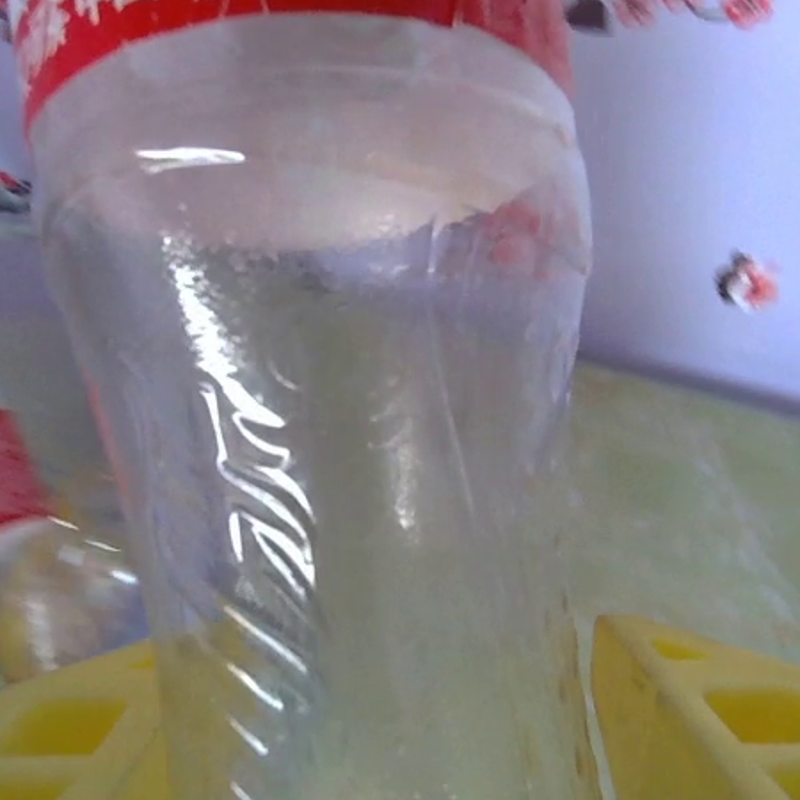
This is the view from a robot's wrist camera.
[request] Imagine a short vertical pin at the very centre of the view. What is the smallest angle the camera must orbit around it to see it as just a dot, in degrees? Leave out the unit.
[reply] 35
